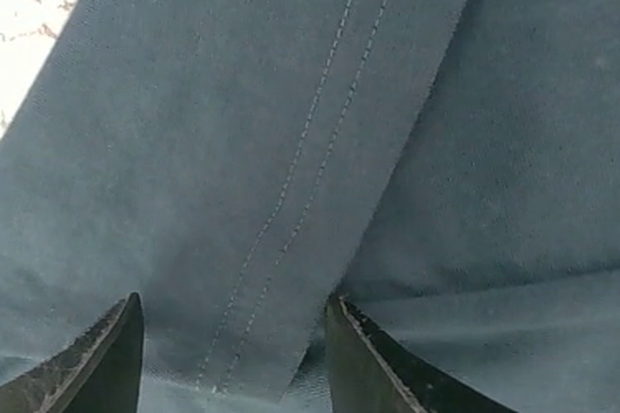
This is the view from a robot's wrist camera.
Q: lateral offset of the blue-grey cloth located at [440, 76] from the end effector's fingertips. right: 0.041 m
Forward distance along the tool axis, fingertips to the blue-grey cloth? 0.024 m
